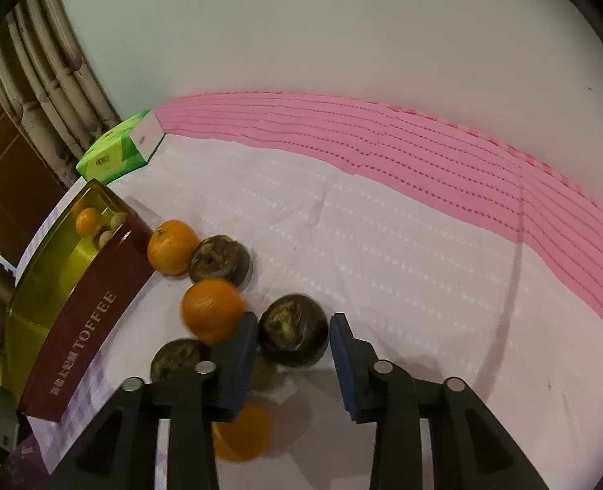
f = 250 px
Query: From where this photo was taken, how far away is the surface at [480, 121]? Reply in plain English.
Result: Somewhere near 20.3 cm.
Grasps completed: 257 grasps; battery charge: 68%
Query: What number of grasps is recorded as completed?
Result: 257 grasps
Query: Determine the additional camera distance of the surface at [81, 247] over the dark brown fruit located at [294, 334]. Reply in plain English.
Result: I'd say 11.3 cm.
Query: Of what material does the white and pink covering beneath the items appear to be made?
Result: Fabric or a similar sheet material
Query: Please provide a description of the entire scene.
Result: Several orange fruits and dark, round fruits rest on a white covering with a pink striped border, in front of a pale wall. A dark reddish-brown container with a yellowish interior stands at the left, with a green packet behind it. Two black gripper fingers extend from the lower edge on either side of one dark fruit.
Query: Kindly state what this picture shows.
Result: The picture shows a black two-fingered gripper positioned around a dark, round fruit among other fruits on a white and pink surface.
